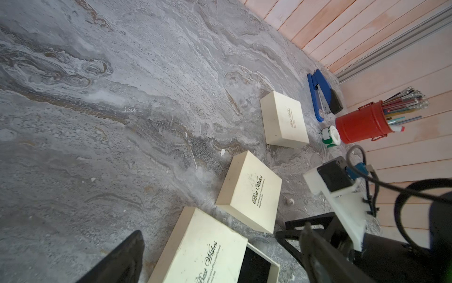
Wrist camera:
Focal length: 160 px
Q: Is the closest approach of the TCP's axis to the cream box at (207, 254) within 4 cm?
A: no
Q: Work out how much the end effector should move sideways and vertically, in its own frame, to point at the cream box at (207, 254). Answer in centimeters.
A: 1.4 to the left and 7.5 down
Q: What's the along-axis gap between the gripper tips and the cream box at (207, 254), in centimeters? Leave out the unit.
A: 3.3
